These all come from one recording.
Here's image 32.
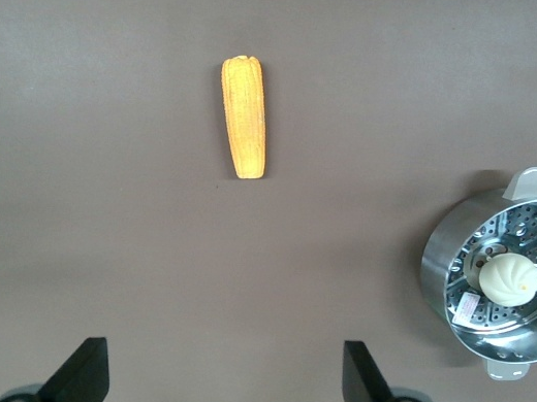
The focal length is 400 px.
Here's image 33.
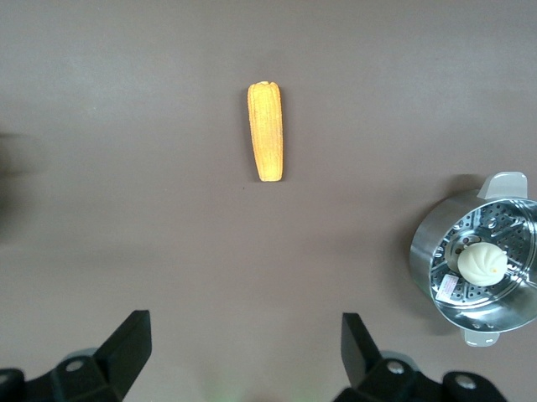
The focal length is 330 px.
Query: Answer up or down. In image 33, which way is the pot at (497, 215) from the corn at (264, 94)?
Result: Down
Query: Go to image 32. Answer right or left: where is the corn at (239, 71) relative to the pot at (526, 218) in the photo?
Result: Left
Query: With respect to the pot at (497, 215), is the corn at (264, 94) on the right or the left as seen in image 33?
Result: Left
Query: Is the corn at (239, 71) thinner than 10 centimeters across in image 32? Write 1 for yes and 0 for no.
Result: 1
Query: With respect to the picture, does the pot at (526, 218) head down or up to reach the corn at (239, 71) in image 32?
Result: Up
